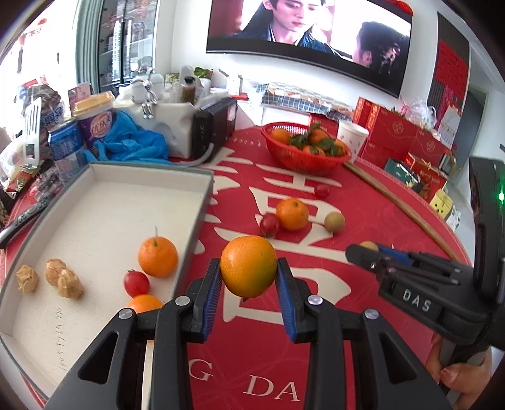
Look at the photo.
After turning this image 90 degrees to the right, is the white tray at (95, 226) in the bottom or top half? top
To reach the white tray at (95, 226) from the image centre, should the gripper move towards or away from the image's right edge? away from
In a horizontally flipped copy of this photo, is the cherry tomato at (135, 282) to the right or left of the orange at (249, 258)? right
